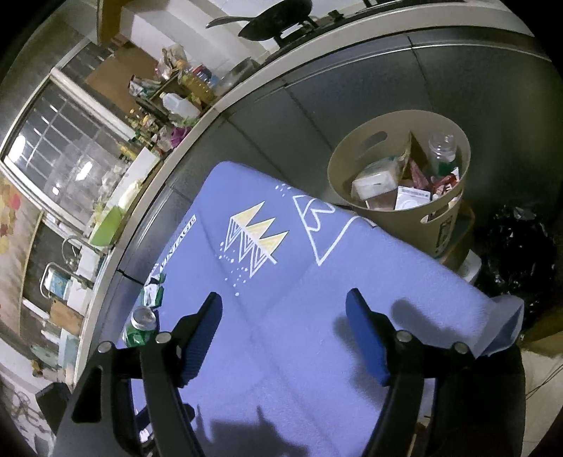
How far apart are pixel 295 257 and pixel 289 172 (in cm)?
81.5

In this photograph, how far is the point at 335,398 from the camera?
0.445 ft

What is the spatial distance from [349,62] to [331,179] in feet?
1.016

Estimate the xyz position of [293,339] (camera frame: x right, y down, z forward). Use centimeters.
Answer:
(0.8, 9.1, 18.6)

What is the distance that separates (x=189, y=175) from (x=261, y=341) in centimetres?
73.7

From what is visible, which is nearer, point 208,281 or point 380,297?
point 380,297

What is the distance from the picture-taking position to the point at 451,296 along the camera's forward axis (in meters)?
0.120

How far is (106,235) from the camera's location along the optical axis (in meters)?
0.767

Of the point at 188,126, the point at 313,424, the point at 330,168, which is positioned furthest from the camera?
the point at 188,126

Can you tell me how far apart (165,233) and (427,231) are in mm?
814

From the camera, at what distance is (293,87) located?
0.488 meters

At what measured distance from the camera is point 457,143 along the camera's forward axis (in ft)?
0.665

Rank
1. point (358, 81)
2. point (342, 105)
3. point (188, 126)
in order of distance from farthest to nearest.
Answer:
1. point (188, 126)
2. point (342, 105)
3. point (358, 81)

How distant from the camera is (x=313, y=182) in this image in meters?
0.939

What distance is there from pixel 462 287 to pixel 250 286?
221 millimetres

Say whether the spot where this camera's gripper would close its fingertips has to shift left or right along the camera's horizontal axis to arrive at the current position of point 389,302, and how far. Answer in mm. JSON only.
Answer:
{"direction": "right", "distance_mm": 80}

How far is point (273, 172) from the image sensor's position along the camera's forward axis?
38.94 inches

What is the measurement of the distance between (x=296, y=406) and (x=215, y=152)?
0.867 metres

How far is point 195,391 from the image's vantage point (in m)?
0.223

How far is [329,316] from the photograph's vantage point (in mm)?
176

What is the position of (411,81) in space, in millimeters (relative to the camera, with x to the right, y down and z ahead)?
(258, -324, 290)

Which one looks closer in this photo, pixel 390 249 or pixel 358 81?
pixel 390 249

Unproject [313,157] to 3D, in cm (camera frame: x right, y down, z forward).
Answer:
(11.0, -31.5, 76.4)

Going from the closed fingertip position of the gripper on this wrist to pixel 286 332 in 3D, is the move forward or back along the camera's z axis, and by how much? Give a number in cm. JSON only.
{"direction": "forward", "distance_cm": 6.5}

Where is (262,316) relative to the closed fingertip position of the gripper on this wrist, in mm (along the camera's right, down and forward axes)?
(-24, 44, 91)

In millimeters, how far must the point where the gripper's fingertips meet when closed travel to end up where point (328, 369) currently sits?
81

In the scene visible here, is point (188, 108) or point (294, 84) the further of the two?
point (188, 108)
